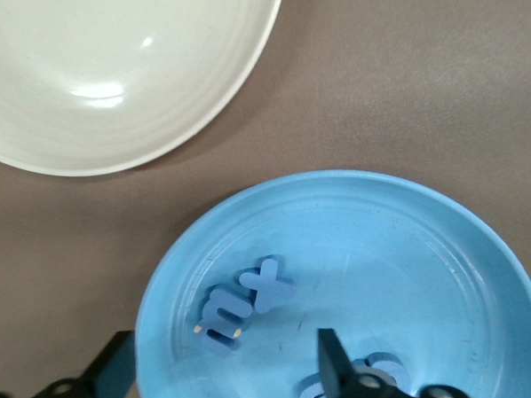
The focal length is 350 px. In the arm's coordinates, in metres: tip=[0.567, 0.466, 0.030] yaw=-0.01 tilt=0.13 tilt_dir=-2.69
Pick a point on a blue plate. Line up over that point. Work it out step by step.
Blue plate: at (424, 240)
Going straight down, the gripper lands at: (233, 317)
Error right in the picture ≈ 0.097 m
Error up in the picture ≈ 0.044 m
Picture right, in the arm's axes = (cos(yaw), sin(yaw)) = (cos(-0.01), sin(-0.01)) = (1.000, -0.010)
Picture up, in the arm's axes = (-sin(yaw), cos(yaw)) = (0.010, 1.000)
Move = error right × picture right + error up × picture up = 0.097 × (1.000, -0.010) + 0.044 × (0.010, 1.000) = (0.097, 0.043) m
New position = tip + move = (0.567, 0.466) + (0.097, 0.043) = (0.664, 0.509) m
Length of the move = √(0.097² + 0.043²) = 0.106 m
Lined up before moving (within 0.02 m)? 0.106 ≥ 0.02, so no
